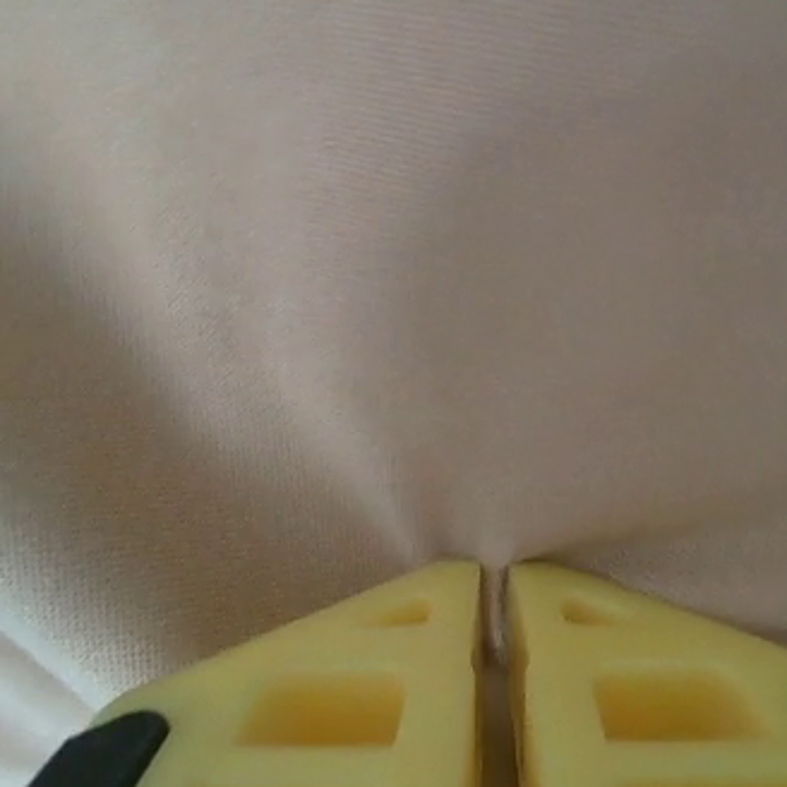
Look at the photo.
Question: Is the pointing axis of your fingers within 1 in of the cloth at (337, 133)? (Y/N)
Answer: N

